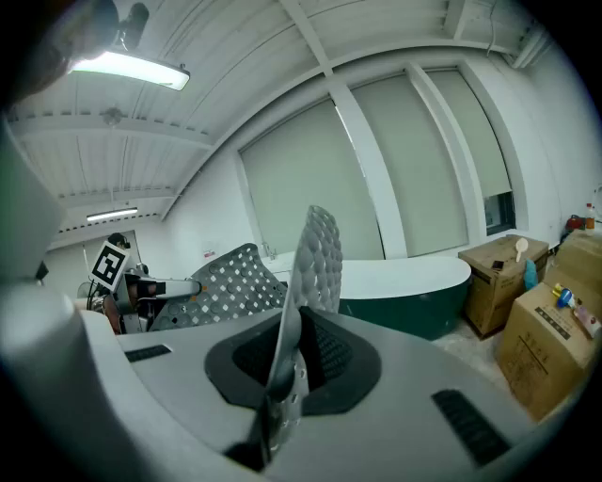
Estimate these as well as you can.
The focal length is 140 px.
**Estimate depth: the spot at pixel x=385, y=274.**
~1.08 meters

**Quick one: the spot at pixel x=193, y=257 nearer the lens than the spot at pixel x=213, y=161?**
Nope

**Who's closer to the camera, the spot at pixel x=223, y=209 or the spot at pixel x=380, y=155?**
The spot at pixel x=380, y=155

